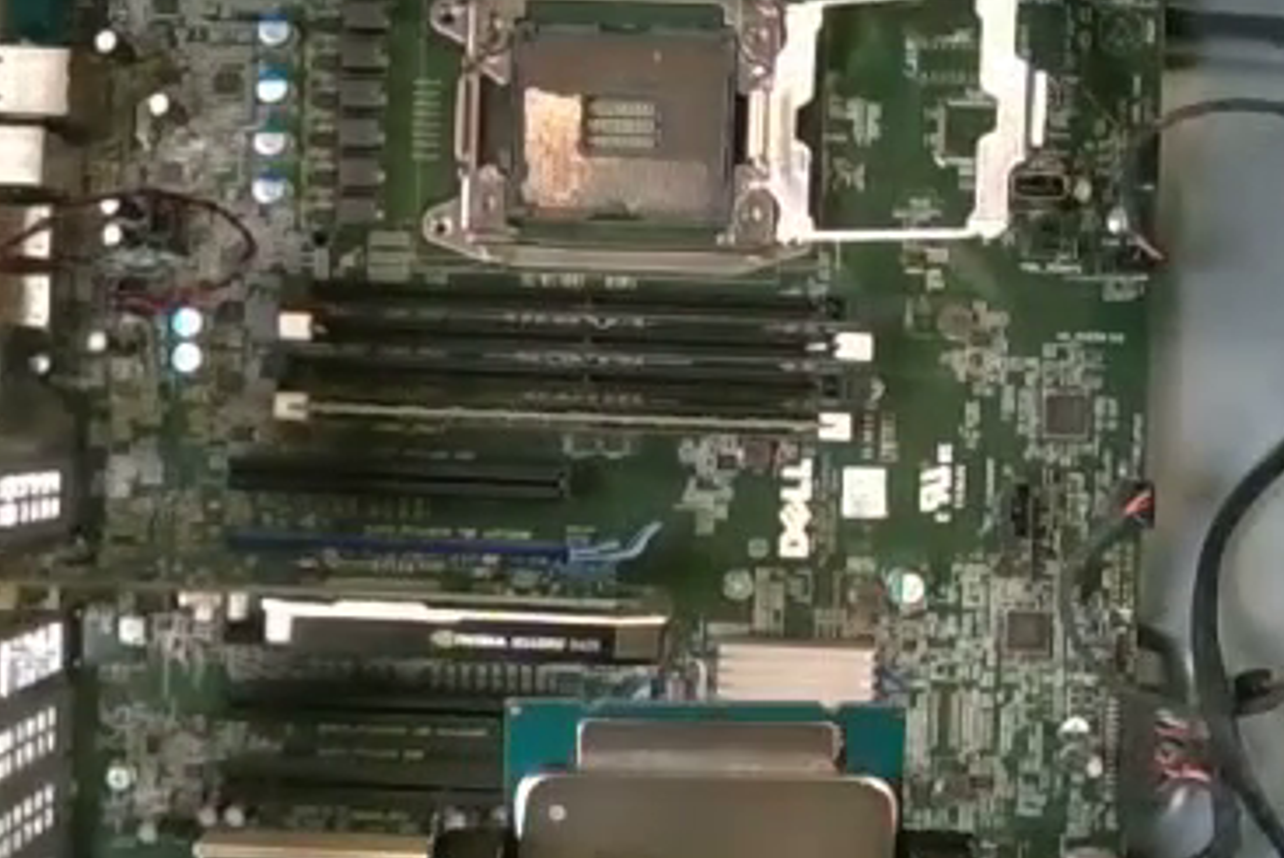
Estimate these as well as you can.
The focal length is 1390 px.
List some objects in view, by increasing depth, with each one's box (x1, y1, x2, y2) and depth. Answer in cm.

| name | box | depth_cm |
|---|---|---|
| black cable | [1060, 480, 1155, 700] | 35.5 |
| metal CPU socket | [486, 28, 735, 228] | 36.6 |

